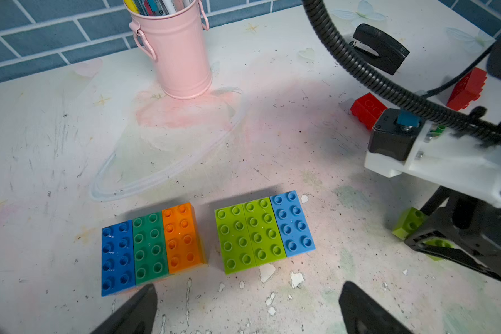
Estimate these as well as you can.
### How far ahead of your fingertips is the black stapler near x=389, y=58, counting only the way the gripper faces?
~325 millimeters

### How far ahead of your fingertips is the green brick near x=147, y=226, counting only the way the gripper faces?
~97 millimeters

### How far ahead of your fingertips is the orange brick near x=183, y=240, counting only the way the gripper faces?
~83 millimeters

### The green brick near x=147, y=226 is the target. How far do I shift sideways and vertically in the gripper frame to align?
109 millimeters left and 47 millimeters down

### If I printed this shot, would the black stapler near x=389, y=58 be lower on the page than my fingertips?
no

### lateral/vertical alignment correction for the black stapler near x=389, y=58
250 millimeters right and 116 millimeters up

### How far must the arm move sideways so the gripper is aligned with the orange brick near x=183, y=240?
67 millimeters left

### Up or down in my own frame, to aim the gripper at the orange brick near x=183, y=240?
down

